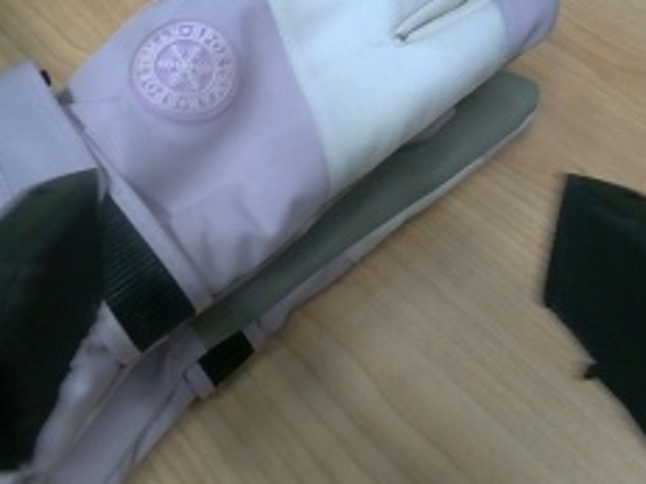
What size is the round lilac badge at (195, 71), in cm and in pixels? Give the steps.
Actual size ~ 2.7 cm
Edges: (132, 71), (236, 71)
Size in pixels = 236 - 132 = 104 px
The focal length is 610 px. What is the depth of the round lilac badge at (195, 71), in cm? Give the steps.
Distance from the camera = focal length * actual size / size in pixels = 610 * 2.7 / 104 = 15.8 cm
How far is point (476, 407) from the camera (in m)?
0.183
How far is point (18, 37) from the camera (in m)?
0.282
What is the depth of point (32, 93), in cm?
17.0
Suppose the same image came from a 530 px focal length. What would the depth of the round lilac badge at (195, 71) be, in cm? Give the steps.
Distance from the camera = focal length * actual size / size in pixels = 530 * 2.7 / 104 = 13.8 cm
